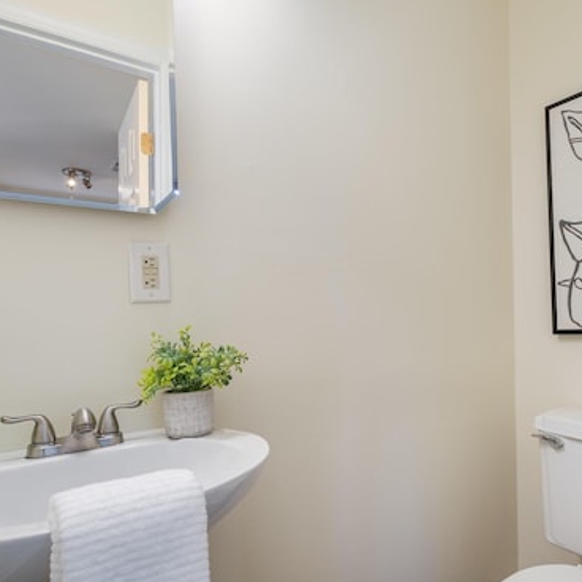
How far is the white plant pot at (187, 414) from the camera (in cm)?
85.9
